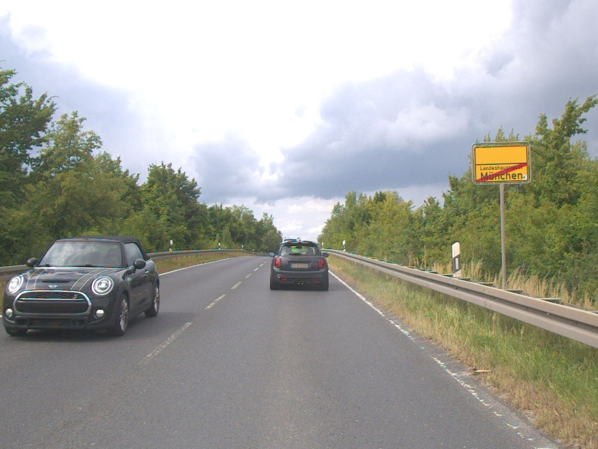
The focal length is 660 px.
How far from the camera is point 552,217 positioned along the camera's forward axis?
15.7 metres

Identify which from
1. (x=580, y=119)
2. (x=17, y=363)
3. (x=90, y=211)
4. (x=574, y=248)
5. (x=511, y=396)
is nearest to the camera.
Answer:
(x=511, y=396)

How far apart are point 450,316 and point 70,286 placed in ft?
19.9

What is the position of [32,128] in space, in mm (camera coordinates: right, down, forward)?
(-9763, -3355, 24459)

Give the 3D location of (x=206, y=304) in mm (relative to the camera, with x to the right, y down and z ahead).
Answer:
(-2069, 1693, 14837)

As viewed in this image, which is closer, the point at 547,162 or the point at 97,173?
the point at 547,162

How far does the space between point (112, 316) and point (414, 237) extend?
19214 mm

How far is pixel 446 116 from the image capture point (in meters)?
11.3

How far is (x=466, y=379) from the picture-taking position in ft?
23.7

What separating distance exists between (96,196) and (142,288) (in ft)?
80.2

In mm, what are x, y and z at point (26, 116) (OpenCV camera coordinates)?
(-9800, -3712, 24086)

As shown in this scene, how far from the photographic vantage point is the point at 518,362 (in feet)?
23.7

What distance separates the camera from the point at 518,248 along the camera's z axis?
1617 cm

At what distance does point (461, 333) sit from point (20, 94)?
1696 cm

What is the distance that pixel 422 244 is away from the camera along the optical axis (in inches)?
1140

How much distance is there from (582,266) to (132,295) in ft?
29.1

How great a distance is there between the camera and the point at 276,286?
18836 mm

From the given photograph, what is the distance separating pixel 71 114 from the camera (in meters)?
33.0

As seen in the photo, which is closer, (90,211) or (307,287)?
(307,287)

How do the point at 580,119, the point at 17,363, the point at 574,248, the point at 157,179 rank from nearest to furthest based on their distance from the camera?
the point at 17,363
the point at 574,248
the point at 580,119
the point at 157,179

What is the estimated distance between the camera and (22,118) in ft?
78.0

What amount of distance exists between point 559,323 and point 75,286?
699cm

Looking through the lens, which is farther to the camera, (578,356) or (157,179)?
(157,179)
